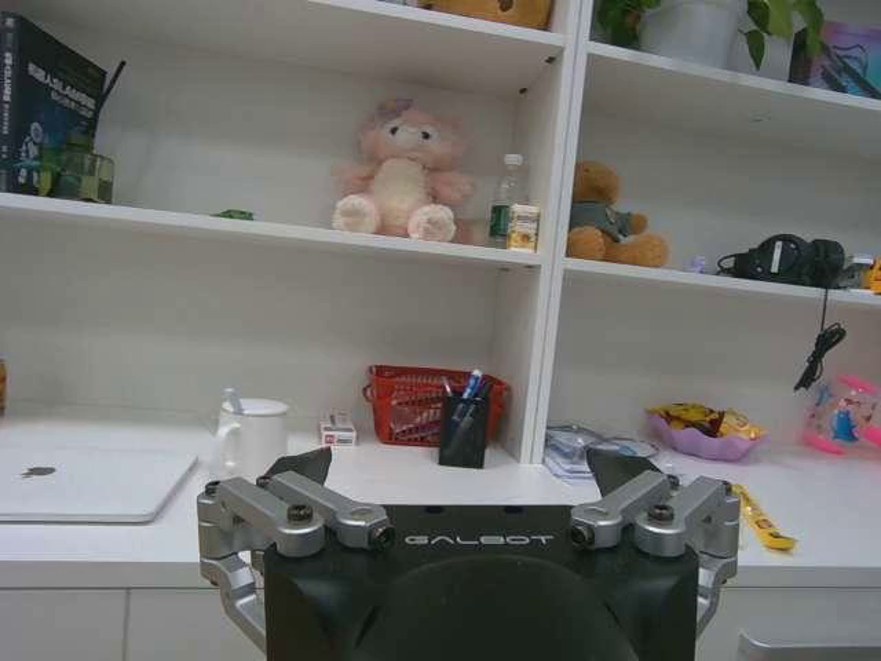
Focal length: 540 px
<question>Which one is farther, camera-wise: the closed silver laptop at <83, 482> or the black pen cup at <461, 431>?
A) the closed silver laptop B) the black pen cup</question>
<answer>B</answer>
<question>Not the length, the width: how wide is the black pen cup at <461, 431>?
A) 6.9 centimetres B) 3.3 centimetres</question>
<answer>A</answer>
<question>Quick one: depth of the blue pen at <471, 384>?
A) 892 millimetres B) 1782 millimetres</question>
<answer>A</answer>
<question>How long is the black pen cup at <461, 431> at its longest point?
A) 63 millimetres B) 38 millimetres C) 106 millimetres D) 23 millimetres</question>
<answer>C</answer>
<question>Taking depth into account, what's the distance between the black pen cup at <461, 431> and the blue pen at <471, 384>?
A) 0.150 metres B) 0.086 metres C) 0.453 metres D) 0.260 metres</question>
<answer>B</answer>
